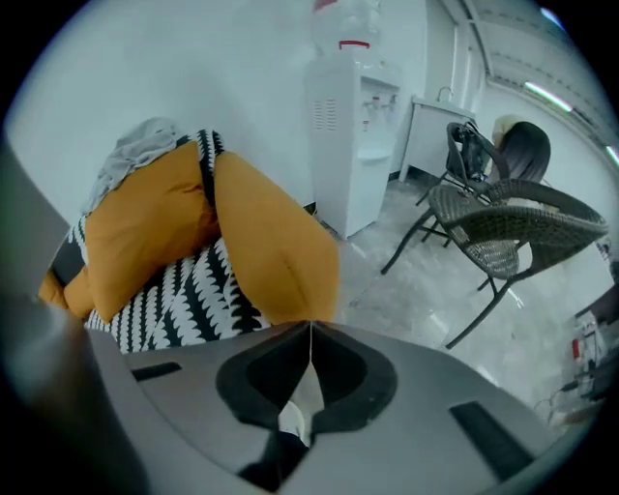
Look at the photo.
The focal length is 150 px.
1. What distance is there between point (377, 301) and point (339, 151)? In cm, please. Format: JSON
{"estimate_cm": 65.6}
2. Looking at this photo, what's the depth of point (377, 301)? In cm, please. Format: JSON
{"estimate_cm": 61.1}
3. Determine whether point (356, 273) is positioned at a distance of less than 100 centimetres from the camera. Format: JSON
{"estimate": true}
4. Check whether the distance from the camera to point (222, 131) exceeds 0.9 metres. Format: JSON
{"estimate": false}
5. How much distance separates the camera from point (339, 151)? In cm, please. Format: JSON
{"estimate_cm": 50.0}
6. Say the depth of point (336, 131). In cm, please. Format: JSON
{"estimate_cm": 45.6}
